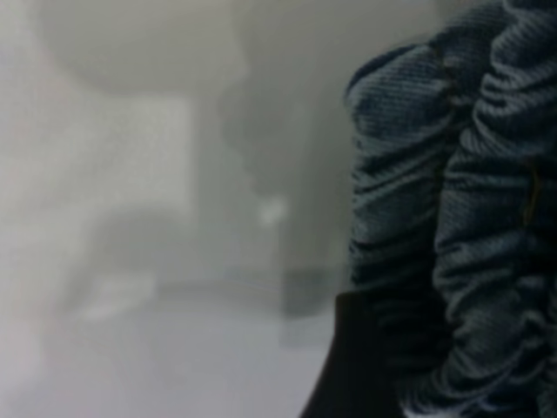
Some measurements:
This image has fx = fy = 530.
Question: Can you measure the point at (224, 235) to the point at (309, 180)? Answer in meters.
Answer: Approx. 0.030 m.

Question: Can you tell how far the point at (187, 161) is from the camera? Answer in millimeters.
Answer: Approx. 148 mm.

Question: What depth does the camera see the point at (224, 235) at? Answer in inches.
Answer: Approx. 6.1 in.

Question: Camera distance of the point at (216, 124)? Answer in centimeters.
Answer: Approx. 14.7 cm.

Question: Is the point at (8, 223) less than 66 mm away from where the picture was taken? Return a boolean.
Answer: False

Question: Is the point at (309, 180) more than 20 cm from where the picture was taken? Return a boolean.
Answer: False

